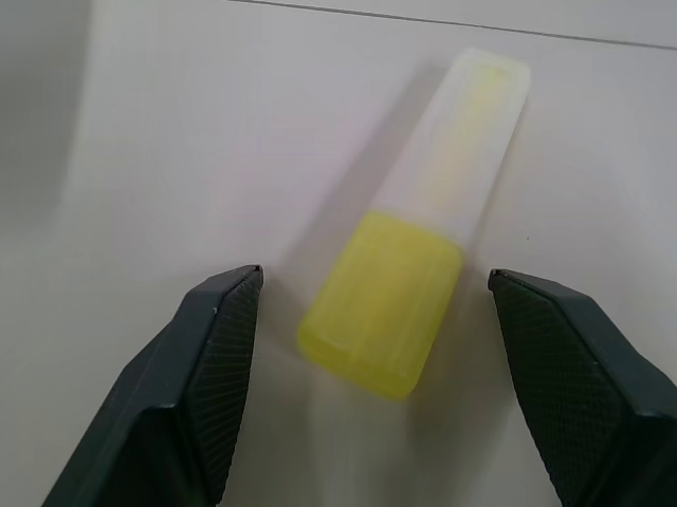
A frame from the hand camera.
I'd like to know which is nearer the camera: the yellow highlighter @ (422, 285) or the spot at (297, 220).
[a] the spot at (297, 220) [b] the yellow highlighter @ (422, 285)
b
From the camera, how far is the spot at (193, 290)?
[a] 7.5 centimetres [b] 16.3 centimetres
a
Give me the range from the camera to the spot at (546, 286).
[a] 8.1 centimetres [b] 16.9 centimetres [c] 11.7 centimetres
a
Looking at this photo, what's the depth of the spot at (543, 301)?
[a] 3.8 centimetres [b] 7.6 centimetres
b
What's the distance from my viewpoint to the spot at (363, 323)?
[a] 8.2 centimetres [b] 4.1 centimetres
a
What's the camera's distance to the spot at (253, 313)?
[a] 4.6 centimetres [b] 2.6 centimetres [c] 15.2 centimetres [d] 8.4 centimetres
d
